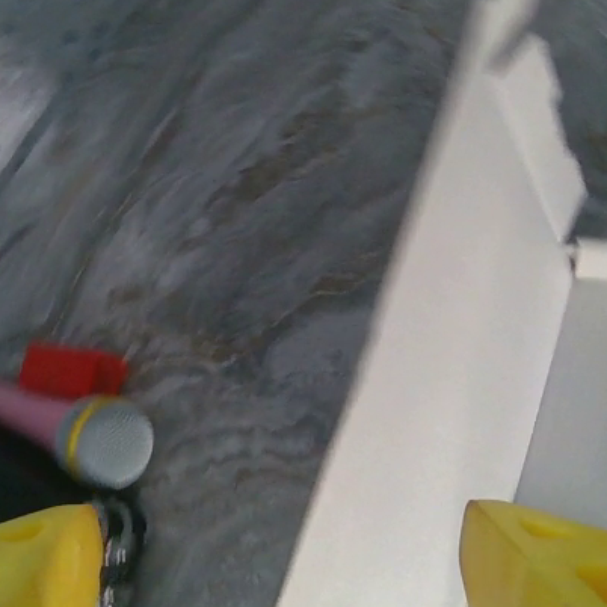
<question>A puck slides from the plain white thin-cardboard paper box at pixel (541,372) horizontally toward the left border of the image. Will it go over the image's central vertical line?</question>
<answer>yes</answer>
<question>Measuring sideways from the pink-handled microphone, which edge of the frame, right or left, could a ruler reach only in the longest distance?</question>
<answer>right</answer>
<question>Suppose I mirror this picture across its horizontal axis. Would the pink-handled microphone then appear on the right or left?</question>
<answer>left</answer>
